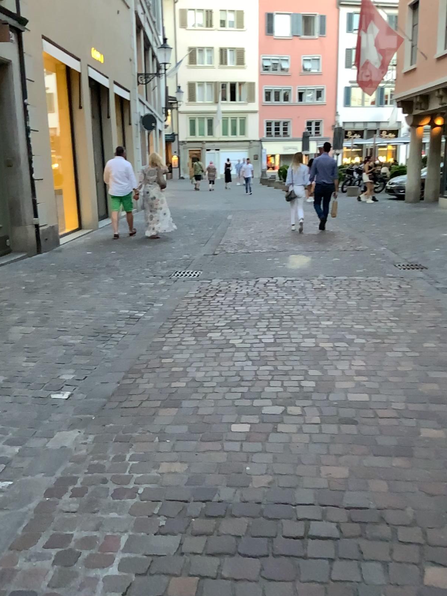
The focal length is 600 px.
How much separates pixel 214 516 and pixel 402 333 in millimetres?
2766

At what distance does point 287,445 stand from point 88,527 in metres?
1.01

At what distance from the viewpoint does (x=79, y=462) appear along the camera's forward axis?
272 cm

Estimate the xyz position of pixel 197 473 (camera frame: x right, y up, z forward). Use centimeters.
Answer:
(-11, -76, 257)

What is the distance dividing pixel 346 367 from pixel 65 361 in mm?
1905

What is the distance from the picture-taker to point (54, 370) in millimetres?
3971

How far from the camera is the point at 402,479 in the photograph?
248cm

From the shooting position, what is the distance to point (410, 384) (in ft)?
11.6

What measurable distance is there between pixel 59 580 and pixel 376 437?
159cm

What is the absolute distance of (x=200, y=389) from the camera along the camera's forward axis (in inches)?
141

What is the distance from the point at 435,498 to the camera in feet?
7.64

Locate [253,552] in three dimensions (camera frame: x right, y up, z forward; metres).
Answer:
(0.10, -0.87, 2.03)

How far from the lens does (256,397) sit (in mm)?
3405

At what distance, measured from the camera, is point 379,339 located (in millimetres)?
4437

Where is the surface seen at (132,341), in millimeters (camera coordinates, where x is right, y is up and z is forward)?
(-691, -337, 4554)

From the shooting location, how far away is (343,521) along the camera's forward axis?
86.0 inches
